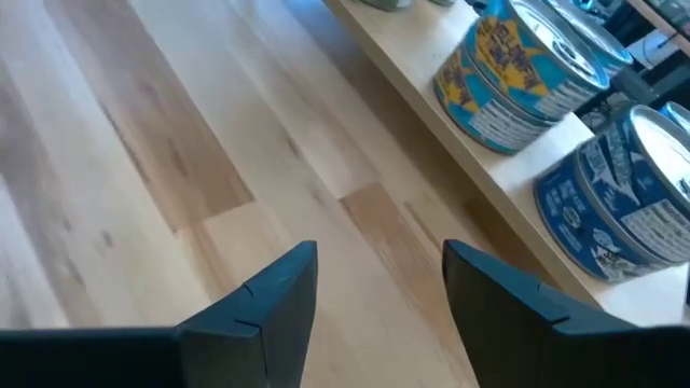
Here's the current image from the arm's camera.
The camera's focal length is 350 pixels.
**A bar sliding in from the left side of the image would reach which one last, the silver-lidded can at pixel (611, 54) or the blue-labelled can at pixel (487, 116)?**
the silver-lidded can

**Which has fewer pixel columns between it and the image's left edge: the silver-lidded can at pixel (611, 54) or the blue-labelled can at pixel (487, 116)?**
the blue-labelled can

